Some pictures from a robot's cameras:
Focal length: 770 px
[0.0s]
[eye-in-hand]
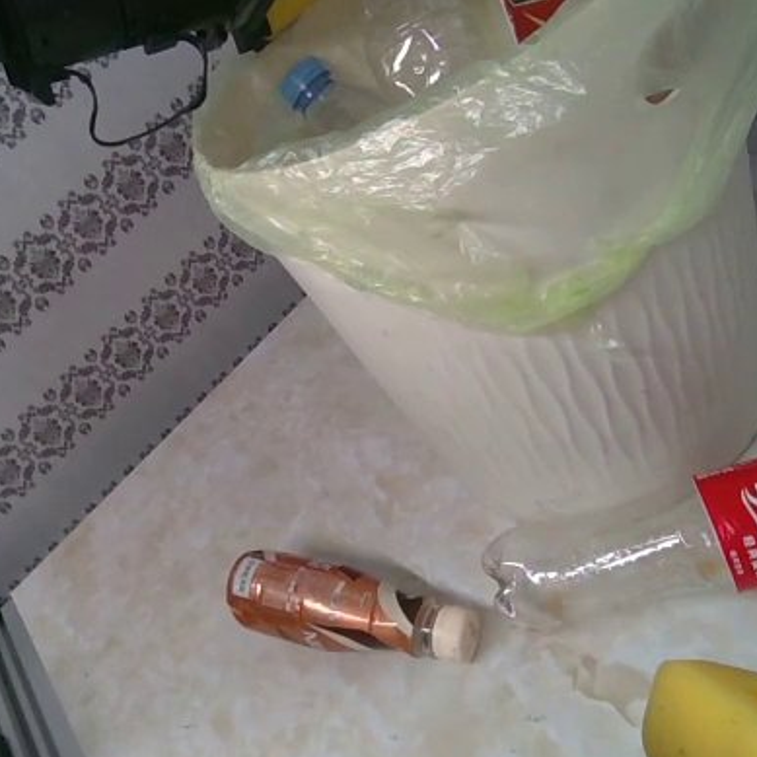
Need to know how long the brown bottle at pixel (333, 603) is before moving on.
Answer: I'd say 16.8 centimetres.
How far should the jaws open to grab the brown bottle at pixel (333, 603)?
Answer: Maybe 4.9 centimetres.
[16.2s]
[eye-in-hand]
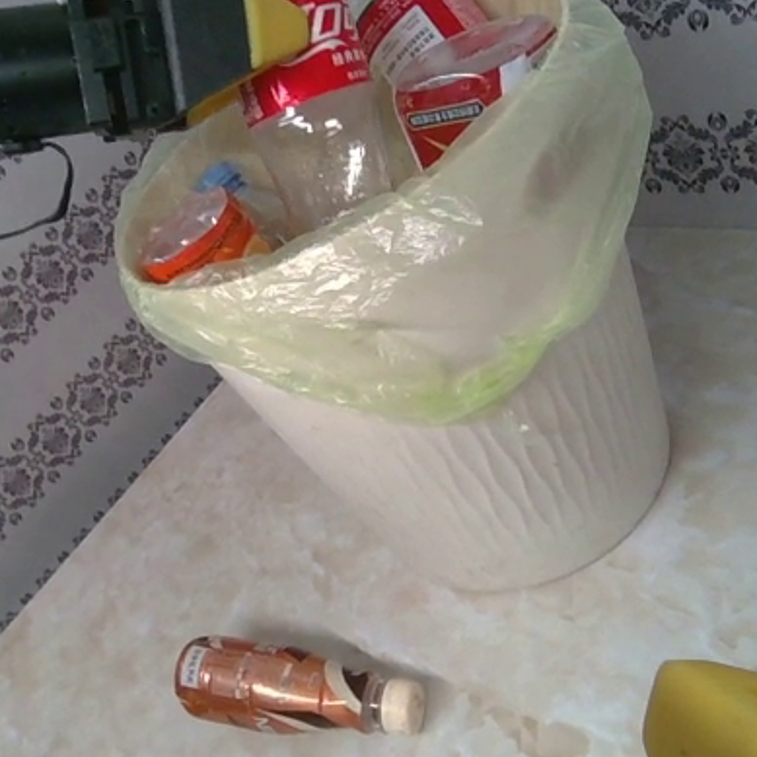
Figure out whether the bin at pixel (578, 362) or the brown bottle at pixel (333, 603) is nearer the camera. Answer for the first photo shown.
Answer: The bin is closer to the camera.
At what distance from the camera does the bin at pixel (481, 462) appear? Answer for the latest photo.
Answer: 40.0 centimetres or so.
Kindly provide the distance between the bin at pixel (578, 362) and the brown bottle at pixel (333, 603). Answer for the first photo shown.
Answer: It comes to 21.1 centimetres.
